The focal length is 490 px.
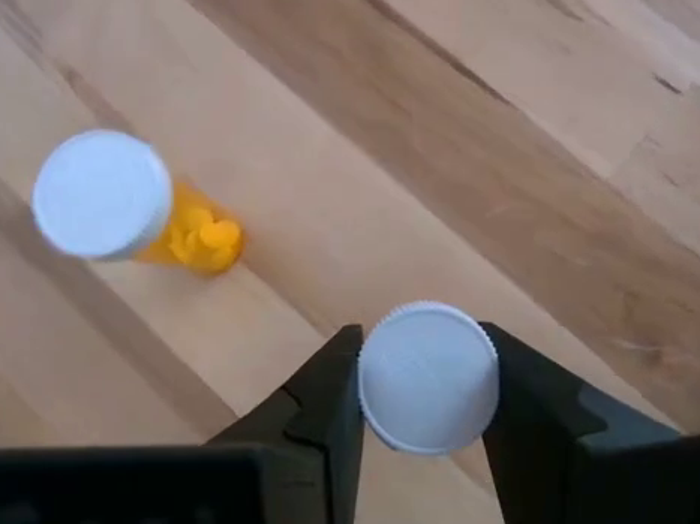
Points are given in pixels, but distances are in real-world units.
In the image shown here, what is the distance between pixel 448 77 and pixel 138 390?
5.61 inches

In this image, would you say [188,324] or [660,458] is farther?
[188,324]

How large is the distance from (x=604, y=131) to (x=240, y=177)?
11.9 centimetres

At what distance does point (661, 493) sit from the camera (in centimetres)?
4.3

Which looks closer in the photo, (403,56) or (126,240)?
(126,240)

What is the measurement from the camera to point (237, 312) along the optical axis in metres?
0.157

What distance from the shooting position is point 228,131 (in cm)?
16.4

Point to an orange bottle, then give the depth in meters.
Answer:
(132, 208), 0.099 meters

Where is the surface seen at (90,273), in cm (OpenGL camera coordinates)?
(-8.5, -0.4, -16.3)

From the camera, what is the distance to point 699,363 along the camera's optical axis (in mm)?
140

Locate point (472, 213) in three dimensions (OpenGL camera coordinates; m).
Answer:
(0.039, 0.015, -0.153)

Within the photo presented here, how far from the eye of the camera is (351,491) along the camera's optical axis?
82 mm

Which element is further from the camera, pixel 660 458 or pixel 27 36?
pixel 27 36

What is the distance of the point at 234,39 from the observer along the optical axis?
0.551 ft

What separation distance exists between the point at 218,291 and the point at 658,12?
171 millimetres

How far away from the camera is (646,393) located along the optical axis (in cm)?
14.1

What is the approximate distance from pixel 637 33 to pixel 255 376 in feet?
0.547

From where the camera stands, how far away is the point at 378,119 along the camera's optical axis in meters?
0.159
